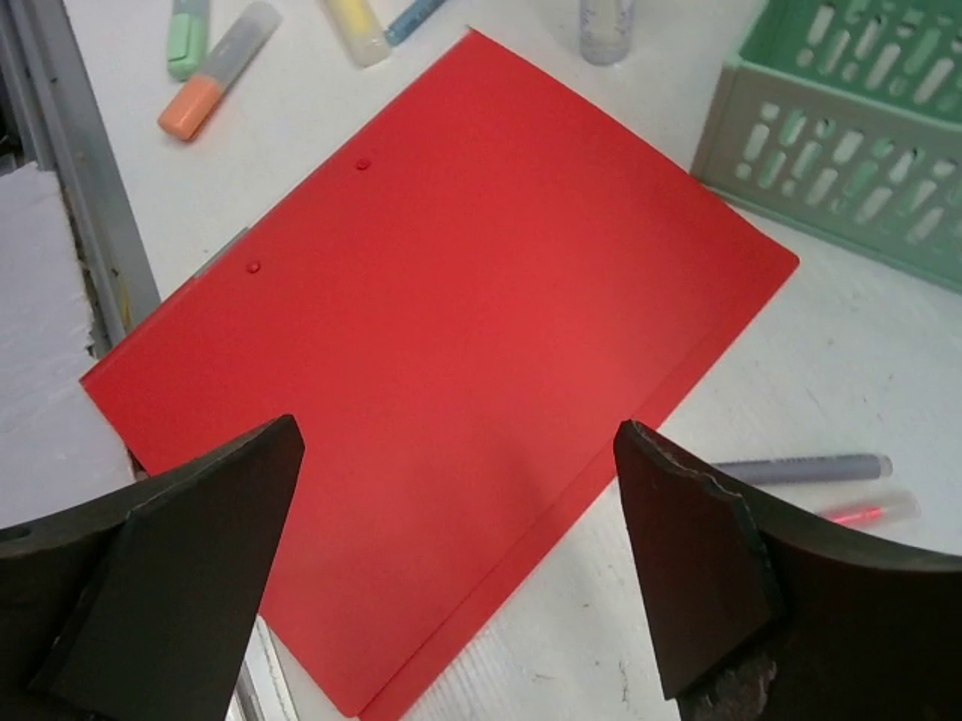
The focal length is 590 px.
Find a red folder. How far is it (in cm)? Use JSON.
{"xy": [496, 281], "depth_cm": 31.6}
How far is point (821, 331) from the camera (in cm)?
29.3
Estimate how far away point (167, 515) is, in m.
0.09
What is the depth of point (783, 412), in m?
0.28
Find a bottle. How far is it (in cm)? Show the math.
Pixel: (612, 36)
Opposite edges: (580, 33), (630, 33)
Apparent span = 630 - 580 = 50 px
Physical span ~ 2.9 cm
Depth = focal length * physical span / apparent span = 590 * 2.9 / 50 = 34.2 cm
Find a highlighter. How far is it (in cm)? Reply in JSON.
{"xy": [178, 38], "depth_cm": 40.4}
